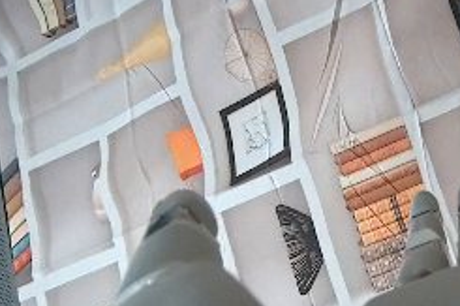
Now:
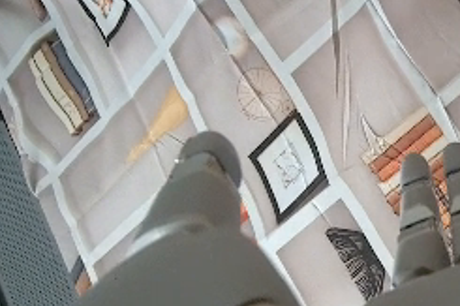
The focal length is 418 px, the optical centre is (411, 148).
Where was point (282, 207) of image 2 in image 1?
[239, 170]
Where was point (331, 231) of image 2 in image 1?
[281, 208]
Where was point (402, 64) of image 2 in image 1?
[391, 71]
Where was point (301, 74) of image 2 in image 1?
[292, 49]
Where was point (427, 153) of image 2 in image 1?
[392, 160]
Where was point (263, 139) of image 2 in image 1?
[238, 100]
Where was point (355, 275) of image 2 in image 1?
[294, 256]
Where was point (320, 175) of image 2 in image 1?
[284, 151]
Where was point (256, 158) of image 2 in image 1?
[226, 116]
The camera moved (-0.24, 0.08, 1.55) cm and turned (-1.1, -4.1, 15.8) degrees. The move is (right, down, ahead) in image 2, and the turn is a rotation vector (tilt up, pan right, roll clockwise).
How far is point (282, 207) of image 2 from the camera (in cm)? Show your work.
Match in image 1: (239, 170)
Lens distortion: small, but non-square pixels can throw off triangulation
Depth ≈ 57.4 cm
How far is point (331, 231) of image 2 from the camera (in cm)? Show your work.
Match in image 1: (281, 208)
Lens distortion: small, but non-square pixels can throw off triangulation
Depth ≈ 55.5 cm
